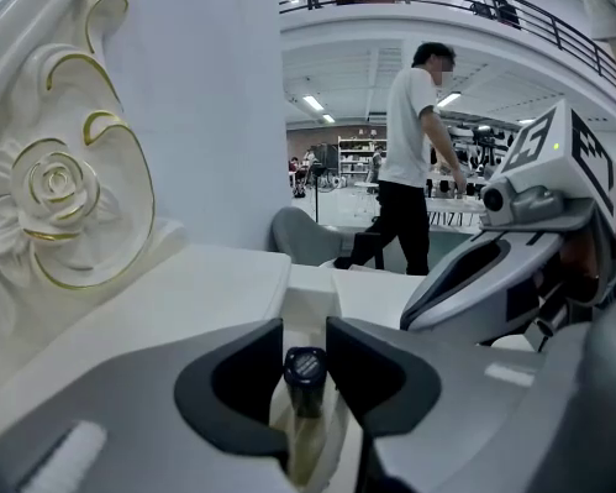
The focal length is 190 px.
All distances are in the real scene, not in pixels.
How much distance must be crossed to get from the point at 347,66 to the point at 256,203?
3508 mm

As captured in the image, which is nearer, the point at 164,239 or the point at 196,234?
the point at 164,239

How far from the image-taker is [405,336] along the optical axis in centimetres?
7.7

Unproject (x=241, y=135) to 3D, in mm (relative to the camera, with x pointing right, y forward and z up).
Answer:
(-135, 323, 221)

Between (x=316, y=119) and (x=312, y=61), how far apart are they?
1.453 meters

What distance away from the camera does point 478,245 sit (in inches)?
4.29

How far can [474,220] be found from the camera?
2505 mm

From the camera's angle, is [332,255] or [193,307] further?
[332,255]

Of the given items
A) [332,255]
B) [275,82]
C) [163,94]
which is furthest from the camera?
[332,255]

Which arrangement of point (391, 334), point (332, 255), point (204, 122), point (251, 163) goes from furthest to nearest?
point (332, 255) > point (251, 163) > point (204, 122) > point (391, 334)

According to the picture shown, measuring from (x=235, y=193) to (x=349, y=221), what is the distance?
110.37 inches

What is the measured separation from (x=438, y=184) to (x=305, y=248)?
2658 millimetres

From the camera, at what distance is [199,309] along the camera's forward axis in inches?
4.65

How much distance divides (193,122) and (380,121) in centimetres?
457.5

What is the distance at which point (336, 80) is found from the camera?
2.785 m

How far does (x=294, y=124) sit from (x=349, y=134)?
129.2cm

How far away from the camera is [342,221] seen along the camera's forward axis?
2.991 meters

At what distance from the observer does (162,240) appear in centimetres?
16.1

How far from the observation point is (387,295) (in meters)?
0.252

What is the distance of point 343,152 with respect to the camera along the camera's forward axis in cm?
376.1

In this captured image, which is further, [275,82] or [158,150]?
[275,82]

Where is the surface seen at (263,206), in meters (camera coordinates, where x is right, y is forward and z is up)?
(-0.111, 0.447, 0.098)

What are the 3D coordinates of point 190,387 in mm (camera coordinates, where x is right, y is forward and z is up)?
(-38, 48, -47)
